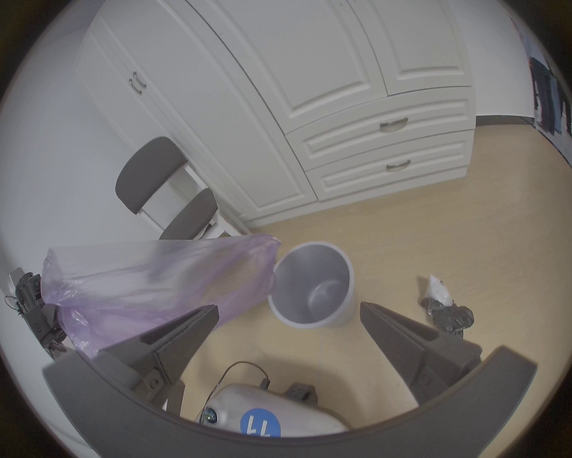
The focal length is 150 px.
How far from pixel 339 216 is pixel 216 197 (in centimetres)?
65.0

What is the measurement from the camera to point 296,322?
0.332 metres

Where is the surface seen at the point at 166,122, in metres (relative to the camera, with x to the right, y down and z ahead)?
(-0.545, -0.484, 0.502)

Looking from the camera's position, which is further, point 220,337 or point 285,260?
point 220,337

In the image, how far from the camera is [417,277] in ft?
1.353

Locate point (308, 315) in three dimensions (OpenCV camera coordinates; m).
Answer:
(0.079, 0.299, 0.494)

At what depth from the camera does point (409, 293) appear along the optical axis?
1.317ft

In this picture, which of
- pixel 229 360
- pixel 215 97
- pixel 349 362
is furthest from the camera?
pixel 229 360

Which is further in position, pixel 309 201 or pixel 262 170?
pixel 309 201

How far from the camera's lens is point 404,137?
1.450 ft

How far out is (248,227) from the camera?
3.467 ft

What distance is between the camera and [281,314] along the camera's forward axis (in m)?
0.349

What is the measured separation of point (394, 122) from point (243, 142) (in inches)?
22.98

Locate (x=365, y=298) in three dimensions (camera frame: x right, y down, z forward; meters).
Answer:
(0.275, 0.235, 0.473)

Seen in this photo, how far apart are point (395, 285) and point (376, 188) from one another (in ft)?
1.464

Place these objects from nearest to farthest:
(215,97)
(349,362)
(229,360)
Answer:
1. (349,362)
2. (215,97)
3. (229,360)

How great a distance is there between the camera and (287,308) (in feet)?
1.355

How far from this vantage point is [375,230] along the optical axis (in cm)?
60.4

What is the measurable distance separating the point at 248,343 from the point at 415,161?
3.437 feet

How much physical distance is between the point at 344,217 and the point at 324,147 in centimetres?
34.8

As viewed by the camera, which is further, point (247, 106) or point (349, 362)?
point (247, 106)

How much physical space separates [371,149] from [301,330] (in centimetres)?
73.9

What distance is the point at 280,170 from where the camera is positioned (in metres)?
0.666
